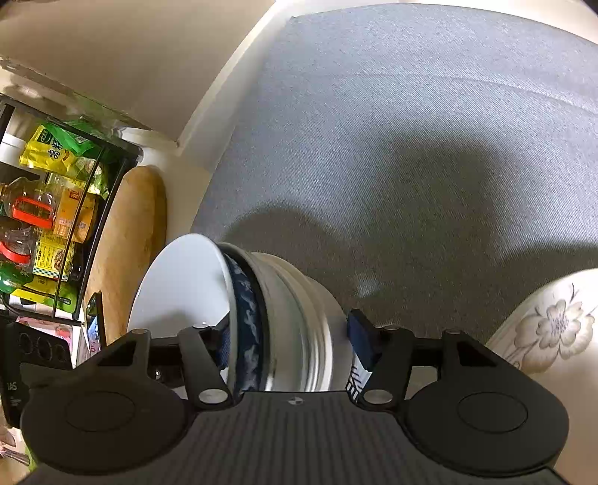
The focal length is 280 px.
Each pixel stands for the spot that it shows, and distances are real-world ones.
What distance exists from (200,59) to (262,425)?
0.316 m

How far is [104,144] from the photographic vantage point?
15.65 inches

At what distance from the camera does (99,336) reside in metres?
0.351

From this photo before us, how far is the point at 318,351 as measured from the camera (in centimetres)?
11.4

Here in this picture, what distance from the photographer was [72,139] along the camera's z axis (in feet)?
1.136

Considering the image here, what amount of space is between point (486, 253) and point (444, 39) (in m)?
0.188

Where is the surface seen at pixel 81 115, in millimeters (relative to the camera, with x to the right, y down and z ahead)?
(-405, -259, 360)

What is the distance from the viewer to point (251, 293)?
0.343ft

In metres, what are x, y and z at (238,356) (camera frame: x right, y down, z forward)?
(-0.020, 0.036, 0.090)

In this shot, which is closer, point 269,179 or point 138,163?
point 269,179

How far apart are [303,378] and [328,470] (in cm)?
7.7

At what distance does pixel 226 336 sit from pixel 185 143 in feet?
0.766

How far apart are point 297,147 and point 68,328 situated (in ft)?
2.481

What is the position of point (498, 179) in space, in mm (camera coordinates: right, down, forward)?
(122, -45, 133)

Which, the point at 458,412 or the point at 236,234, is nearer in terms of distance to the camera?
the point at 458,412

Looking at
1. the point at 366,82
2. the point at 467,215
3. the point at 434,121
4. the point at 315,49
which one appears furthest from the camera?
the point at 315,49

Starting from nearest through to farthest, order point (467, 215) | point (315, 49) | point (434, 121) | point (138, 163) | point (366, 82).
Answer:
point (467, 215) < point (434, 121) < point (366, 82) < point (315, 49) < point (138, 163)

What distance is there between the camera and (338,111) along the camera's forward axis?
21.4 centimetres

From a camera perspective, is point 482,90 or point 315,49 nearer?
point 482,90

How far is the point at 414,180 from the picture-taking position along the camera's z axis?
0.166 m

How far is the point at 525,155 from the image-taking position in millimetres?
123

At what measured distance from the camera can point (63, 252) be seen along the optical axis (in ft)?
1.364

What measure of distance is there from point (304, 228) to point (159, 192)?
0.832ft
